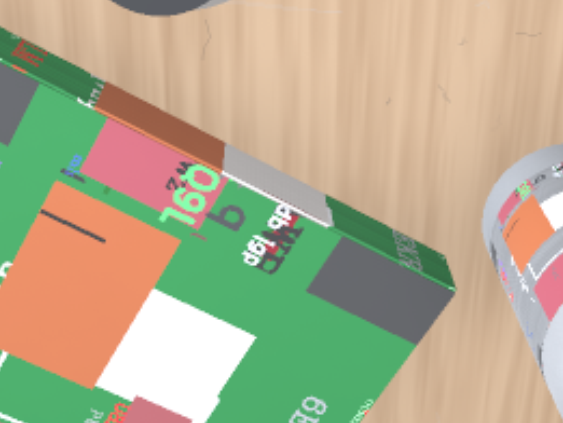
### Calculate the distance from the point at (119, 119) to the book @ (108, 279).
5.8 centimeters.

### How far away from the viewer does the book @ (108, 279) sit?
33.0 centimeters.

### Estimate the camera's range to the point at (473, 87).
32.8 centimeters.

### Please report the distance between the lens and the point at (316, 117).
33.2 centimeters.

